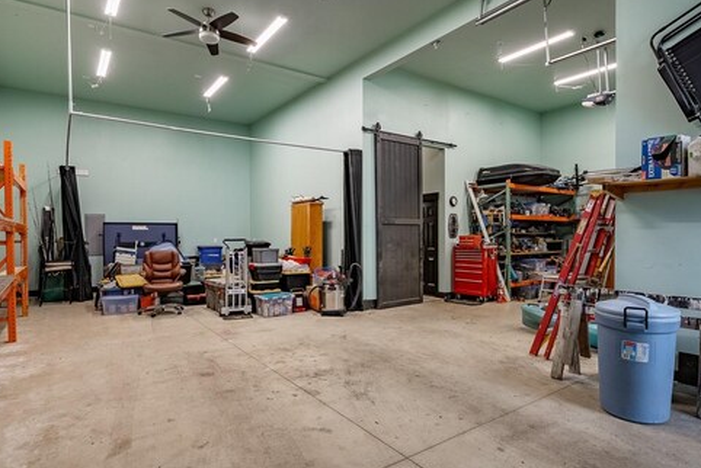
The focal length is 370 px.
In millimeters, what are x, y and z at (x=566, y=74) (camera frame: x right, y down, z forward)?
(3824, -2815, 6824)

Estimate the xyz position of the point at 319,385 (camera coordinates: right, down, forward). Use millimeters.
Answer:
(-250, 1196, 2865)

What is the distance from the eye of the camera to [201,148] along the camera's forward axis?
9.15m

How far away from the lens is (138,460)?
1.87 m

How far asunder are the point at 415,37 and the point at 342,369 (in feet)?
15.4

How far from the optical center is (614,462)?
1.91 m

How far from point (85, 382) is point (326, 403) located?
197 centimetres

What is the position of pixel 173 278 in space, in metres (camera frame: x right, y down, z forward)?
(-2.71, 0.69, 5.56)

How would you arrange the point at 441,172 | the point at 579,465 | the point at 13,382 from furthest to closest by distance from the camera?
the point at 441,172, the point at 13,382, the point at 579,465

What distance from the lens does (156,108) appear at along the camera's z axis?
339 inches

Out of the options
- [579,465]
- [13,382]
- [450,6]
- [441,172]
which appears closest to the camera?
[579,465]

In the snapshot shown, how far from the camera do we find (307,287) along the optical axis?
612 cm

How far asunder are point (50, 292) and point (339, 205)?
550 centimetres

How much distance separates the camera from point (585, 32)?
18.0 ft

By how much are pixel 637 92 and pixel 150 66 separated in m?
6.95

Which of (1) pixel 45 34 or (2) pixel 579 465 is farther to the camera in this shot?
(1) pixel 45 34

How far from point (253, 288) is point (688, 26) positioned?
5653 mm

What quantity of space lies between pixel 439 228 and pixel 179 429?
5912 mm

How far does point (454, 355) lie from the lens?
367 centimetres

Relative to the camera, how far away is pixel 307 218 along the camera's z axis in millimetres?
6848

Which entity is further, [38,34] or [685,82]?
[38,34]

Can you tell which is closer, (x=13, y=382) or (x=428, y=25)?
(x=13, y=382)

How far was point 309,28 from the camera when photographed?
17.8ft
